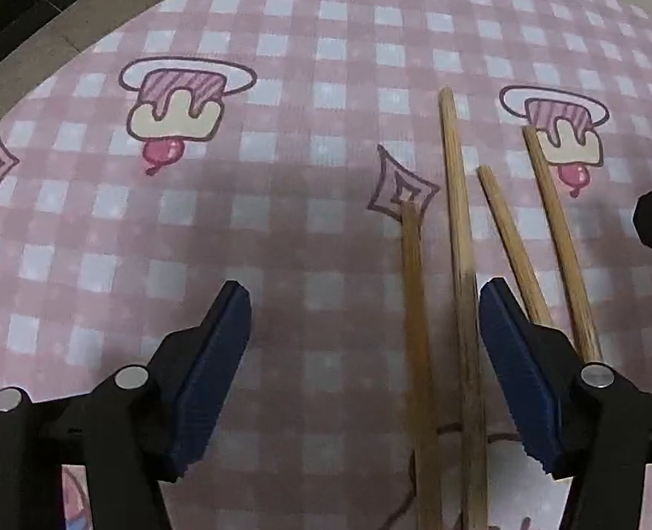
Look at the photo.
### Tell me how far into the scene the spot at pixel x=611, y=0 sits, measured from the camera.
19.9cm

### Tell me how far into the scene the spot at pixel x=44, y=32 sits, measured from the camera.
100.4cm

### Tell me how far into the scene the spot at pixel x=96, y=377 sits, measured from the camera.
12.1cm

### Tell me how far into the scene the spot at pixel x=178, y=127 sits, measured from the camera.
14.9cm

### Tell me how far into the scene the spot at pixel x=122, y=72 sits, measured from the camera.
15.4cm

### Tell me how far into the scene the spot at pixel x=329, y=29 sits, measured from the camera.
16.8cm

